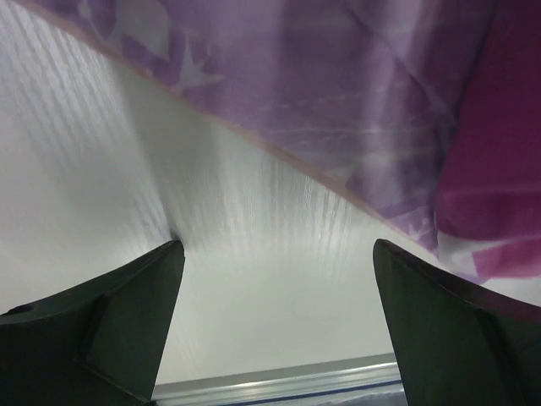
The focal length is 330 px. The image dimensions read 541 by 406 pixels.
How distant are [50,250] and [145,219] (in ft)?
0.156

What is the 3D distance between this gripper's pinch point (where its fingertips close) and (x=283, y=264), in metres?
0.021

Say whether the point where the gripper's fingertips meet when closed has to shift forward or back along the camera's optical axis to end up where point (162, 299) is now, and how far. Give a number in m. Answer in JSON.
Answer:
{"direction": "back", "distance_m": 0.026}

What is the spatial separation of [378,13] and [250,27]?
0.031 meters

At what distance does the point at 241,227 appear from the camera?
0.142m

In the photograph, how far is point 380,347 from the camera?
29.2cm

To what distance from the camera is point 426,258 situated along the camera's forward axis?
174 mm

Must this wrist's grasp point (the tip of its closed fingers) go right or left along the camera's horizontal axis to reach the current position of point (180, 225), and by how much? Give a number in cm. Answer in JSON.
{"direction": "left", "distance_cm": 4.0}

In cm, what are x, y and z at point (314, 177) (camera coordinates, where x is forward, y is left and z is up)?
(11.9, -1.4, 0.9)

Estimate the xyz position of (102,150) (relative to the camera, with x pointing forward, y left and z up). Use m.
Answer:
(0.103, 0.054, 0.017)

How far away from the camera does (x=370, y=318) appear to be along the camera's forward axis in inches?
9.32

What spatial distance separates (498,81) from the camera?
9.5cm

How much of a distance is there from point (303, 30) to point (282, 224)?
0.081 meters

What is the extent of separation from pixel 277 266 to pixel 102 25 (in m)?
0.124

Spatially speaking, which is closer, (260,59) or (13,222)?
(260,59)

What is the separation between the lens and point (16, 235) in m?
0.130

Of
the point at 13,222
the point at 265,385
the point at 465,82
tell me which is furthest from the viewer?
the point at 265,385

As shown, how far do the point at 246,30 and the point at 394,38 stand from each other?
0.038 meters

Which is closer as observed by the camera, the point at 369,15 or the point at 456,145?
the point at 369,15

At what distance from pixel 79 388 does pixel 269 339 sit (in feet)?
0.616

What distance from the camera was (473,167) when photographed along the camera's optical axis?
4.60 inches

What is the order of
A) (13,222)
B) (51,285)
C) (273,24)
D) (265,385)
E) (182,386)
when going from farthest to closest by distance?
(265,385)
(182,386)
(51,285)
(13,222)
(273,24)

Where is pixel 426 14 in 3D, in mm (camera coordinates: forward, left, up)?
(80, -37, 46)

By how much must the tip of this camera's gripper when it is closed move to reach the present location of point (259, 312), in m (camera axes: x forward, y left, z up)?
(0.057, 0.010, -0.049)

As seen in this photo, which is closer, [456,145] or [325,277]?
[456,145]

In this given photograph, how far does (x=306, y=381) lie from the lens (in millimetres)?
342

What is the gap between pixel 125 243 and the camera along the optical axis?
0.461 feet
